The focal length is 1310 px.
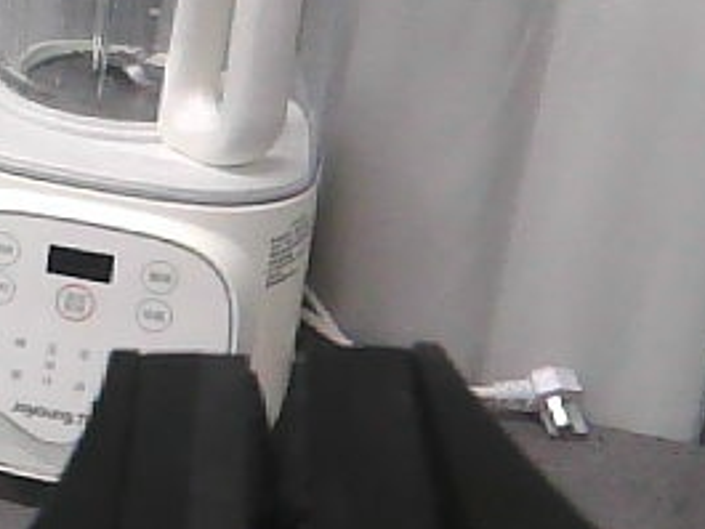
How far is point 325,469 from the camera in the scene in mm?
97

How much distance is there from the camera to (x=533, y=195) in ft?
2.620

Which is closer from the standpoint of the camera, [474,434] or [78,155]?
[474,434]

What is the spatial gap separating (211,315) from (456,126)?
23.3cm

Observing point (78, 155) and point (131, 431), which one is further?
point (78, 155)

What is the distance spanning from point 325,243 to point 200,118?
7.66 inches

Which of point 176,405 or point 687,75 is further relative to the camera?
point 687,75

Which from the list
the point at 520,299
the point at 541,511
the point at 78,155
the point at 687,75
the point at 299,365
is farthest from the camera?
the point at 520,299

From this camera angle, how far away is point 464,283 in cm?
81.1

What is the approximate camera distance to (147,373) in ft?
0.356

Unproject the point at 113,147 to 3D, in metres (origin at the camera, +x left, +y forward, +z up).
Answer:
(0.112, 0.613, 0.054)

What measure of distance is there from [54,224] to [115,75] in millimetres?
108

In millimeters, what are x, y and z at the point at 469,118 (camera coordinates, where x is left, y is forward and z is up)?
(-69, 772, 85)

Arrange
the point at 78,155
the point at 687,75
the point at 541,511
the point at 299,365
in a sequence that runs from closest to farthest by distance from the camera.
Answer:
the point at 541,511 < the point at 299,365 < the point at 78,155 < the point at 687,75

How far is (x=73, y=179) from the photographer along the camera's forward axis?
59.3 centimetres

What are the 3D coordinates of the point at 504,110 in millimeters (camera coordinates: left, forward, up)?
(-89, 776, 91)

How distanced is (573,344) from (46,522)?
0.748 m

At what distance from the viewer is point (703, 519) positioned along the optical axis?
756 mm

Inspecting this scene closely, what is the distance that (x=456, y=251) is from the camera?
31.59 inches

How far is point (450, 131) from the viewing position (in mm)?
773

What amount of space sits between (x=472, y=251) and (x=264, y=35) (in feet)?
0.850

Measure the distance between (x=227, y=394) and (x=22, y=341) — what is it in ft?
1.723

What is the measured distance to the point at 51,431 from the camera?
0.626 m
